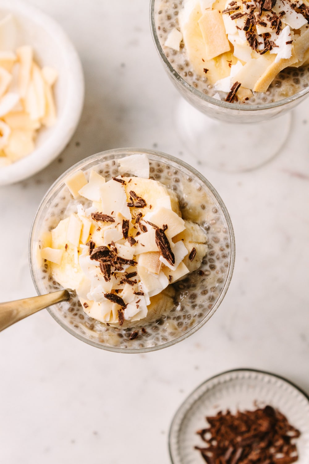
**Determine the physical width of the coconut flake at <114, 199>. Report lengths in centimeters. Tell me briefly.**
Close to 1.1 centimeters.

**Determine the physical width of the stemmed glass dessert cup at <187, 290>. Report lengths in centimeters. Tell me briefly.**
Close to 9.5 centimeters.

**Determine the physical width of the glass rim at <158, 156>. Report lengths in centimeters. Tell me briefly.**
Close to 9.6 centimeters.

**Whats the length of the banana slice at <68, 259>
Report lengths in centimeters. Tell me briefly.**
3.0 centimeters.

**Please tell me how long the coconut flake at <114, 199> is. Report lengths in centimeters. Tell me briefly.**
Looks like 1.8 centimeters.

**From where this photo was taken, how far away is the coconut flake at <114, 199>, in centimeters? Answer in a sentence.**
I'd say 29.0 centimeters.

